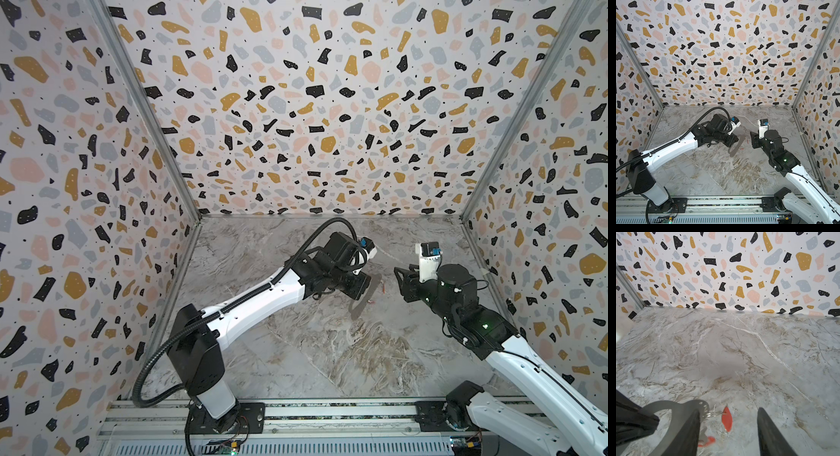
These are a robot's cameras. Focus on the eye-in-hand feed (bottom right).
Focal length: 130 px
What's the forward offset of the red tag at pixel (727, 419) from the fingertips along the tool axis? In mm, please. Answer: 146
